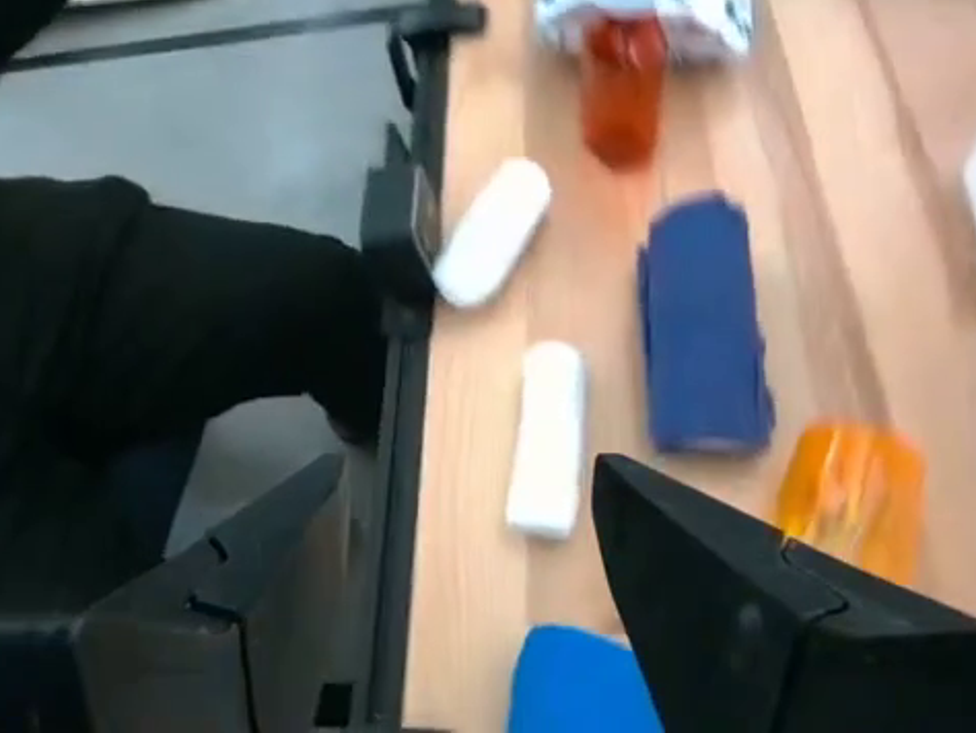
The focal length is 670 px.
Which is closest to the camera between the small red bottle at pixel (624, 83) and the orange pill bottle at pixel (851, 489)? orange pill bottle
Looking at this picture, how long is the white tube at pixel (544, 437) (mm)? 82
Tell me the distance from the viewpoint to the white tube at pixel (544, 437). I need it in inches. 10.8
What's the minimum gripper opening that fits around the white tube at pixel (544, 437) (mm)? 27
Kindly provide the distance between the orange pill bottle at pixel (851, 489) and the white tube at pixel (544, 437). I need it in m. 0.107
